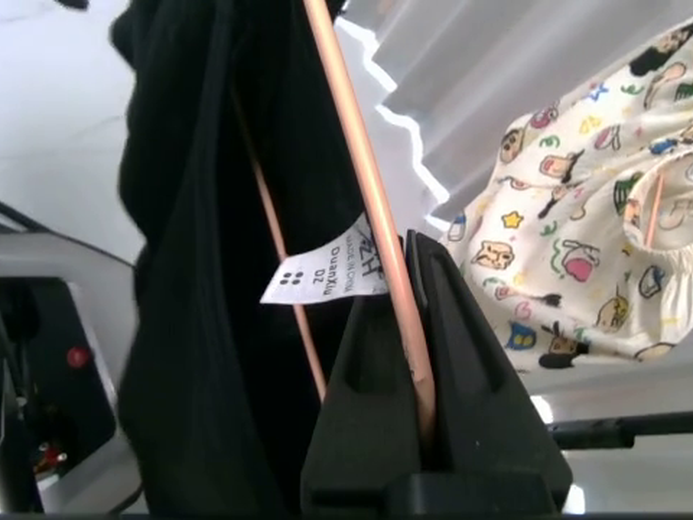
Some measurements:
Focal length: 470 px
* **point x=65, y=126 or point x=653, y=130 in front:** Point x=653, y=130
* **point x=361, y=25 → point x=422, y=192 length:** 61.3 cm
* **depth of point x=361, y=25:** 154.7 cm
